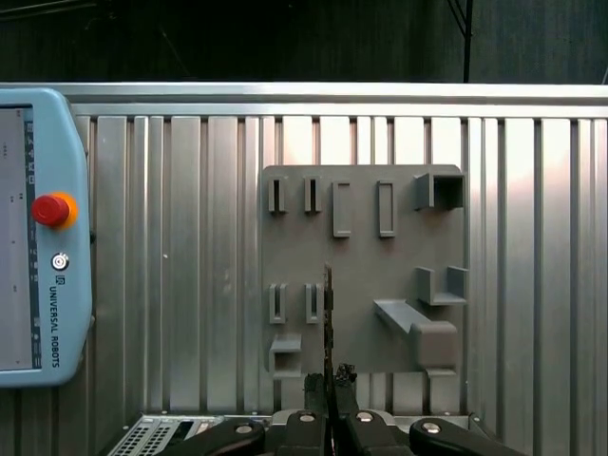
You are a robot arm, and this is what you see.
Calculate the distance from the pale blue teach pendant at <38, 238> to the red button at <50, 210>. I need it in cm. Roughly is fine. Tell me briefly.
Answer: Approximately 4 cm.
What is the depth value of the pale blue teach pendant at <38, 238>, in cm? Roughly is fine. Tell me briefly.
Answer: Looks like 36 cm.
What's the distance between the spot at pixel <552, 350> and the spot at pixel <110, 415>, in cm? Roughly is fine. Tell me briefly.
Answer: Just about 47 cm.
